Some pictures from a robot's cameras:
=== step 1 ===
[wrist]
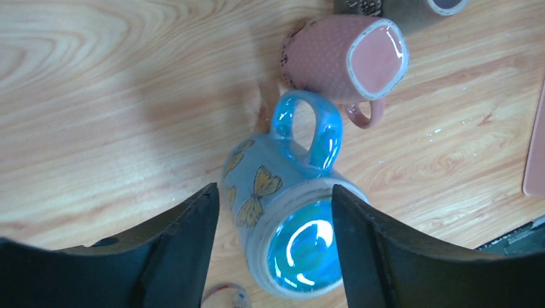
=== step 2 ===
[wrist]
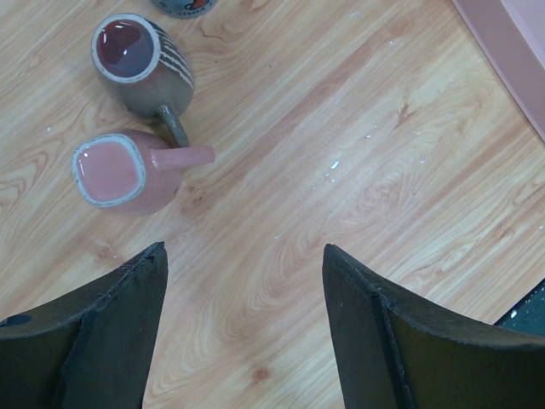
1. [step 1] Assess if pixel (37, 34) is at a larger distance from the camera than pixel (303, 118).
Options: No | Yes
No
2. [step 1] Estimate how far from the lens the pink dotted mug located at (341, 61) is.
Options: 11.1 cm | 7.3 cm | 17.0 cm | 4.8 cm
17.0 cm
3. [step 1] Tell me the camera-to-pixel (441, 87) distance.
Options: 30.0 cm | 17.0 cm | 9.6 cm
30.0 cm
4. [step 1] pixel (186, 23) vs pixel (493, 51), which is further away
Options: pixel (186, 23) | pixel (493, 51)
pixel (493, 51)
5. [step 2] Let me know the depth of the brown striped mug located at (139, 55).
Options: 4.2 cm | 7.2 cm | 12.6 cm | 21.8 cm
21.8 cm
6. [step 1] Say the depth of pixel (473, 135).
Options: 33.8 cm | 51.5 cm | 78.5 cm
33.8 cm
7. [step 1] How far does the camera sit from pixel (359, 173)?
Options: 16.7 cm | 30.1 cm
30.1 cm
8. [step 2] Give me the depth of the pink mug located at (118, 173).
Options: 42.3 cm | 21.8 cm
21.8 cm
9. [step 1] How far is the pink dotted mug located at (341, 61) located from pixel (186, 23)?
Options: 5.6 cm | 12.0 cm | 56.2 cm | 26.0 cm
12.0 cm
